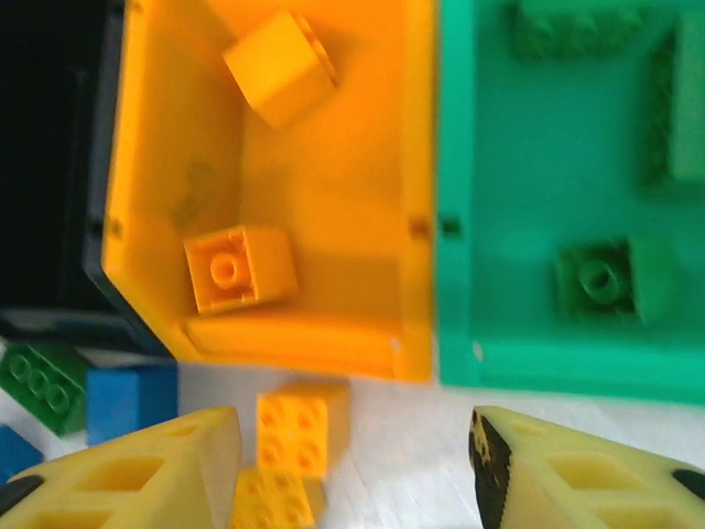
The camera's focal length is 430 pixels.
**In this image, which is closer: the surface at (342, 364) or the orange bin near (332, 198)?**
the surface at (342, 364)

